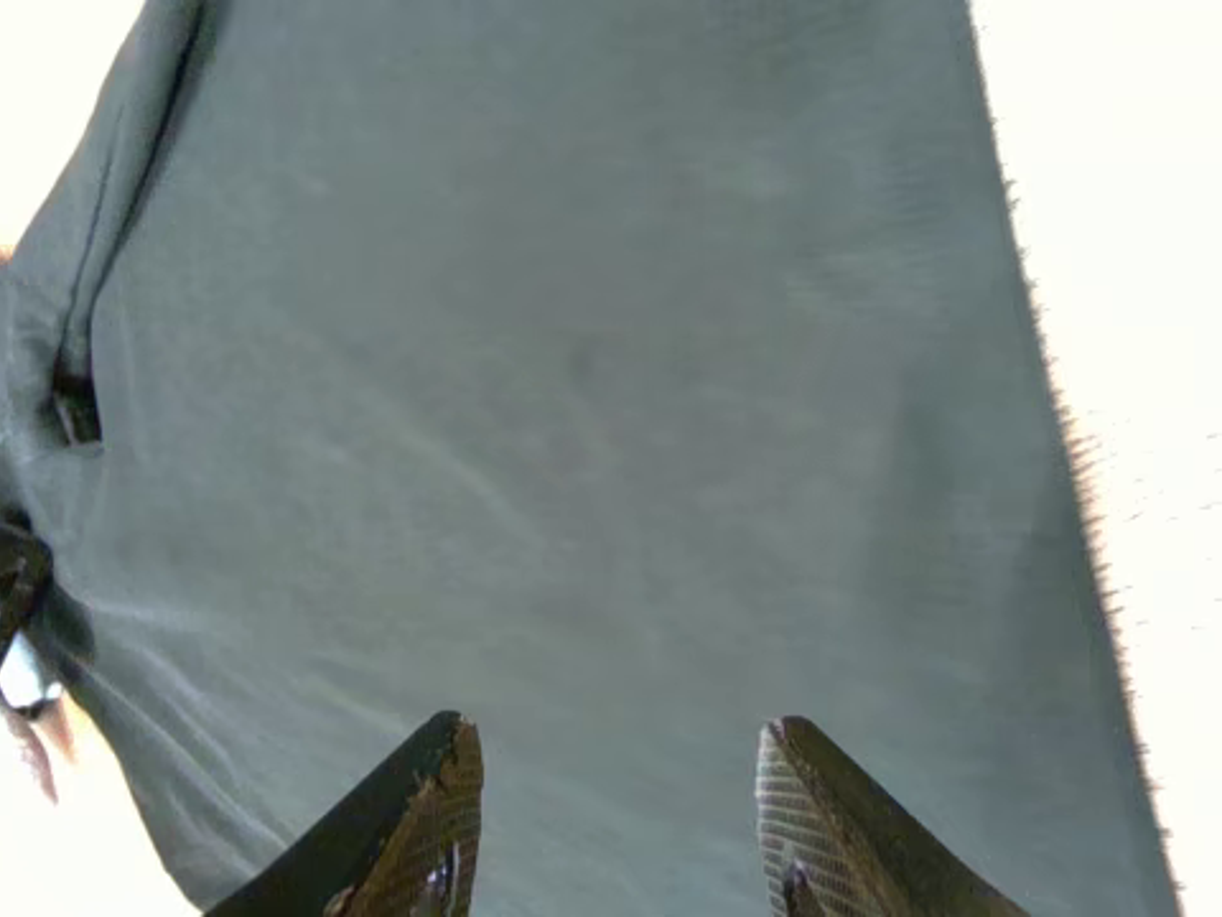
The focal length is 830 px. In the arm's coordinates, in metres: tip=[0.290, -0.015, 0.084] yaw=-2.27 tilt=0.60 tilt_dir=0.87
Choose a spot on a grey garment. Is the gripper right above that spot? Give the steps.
Grey garment: at (518, 281)
Where the gripper would land: (888, 468)
Error right in the picture ≈ -0.098 m
Error up in the picture ≈ 0.025 m
Picture right, in the arm's axes = (cos(yaw), sin(yaw)) = (cos(-2.27), sin(-2.27)) = (-0.644, -0.765)
Picture up, in the arm's axes = (-sin(yaw), cos(yaw)) = (0.765, -0.644)
Move = error right · picture right + error up · picture up = -0.098 · (-0.644, -0.765) + 0.025 · (0.765, -0.644) = (0.082, 0.059) m
Target = tip + move = (0.290, -0.015) + (0.082, 0.059) = (0.372, 0.044) m
Length of the move = √(0.082² + 0.059²) = 0.101 m
Lined up (within 0.02 m)? 0.101 ≥ 0.02, so no
